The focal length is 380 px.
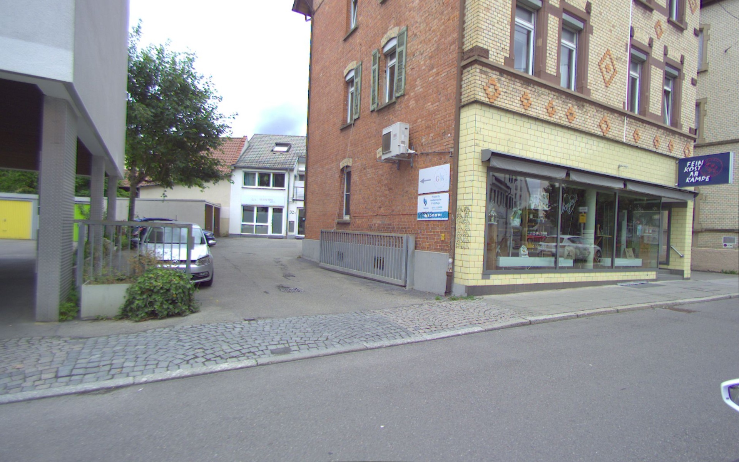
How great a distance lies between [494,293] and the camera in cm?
830

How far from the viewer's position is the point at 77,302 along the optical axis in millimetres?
6108

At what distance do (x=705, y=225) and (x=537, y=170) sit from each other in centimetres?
1411

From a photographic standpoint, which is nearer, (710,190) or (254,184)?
(710,190)

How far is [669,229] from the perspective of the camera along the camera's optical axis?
13195mm

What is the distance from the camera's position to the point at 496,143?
8.48 metres

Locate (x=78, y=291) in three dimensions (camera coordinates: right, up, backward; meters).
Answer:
(-4.38, -0.82, -5.65)

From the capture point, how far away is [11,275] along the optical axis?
8.53 metres

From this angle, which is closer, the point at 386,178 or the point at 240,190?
the point at 386,178

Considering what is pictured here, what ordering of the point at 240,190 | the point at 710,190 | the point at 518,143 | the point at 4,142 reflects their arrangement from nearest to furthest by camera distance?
the point at 518,143 → the point at 4,142 → the point at 710,190 → the point at 240,190

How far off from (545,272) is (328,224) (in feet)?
26.6

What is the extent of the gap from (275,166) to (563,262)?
24.0 m

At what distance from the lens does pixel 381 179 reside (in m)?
11.3

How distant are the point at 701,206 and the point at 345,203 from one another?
16437mm

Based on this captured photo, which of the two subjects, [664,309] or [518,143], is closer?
[664,309]

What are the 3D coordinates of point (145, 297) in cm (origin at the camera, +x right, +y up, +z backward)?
(-356, -95, -596)

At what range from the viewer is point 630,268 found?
1142cm

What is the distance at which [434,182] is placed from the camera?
909 cm

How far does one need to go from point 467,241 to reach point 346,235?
5.17m

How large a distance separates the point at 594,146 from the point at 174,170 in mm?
16732

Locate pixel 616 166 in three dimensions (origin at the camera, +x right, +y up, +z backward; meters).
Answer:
(7.04, 1.85, -10.92)

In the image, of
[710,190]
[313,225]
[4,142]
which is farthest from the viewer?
[710,190]

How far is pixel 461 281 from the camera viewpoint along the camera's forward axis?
8.17 metres
